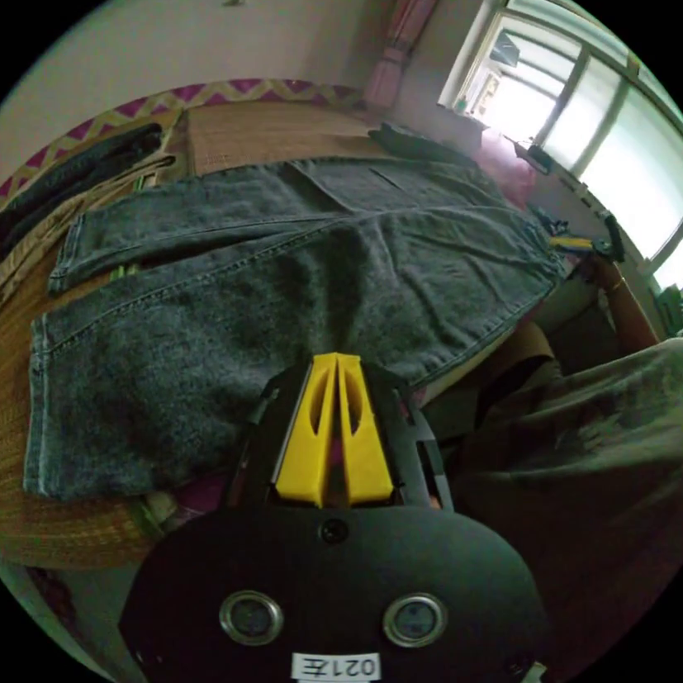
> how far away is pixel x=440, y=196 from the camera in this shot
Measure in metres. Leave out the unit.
0.536
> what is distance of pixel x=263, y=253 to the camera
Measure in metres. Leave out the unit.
0.272
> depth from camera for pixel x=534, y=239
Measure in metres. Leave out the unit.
0.576
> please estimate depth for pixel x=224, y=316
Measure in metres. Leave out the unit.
0.219
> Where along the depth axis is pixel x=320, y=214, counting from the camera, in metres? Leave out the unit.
0.354
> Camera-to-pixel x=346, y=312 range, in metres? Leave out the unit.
0.260
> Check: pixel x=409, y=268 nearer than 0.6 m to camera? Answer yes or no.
Yes
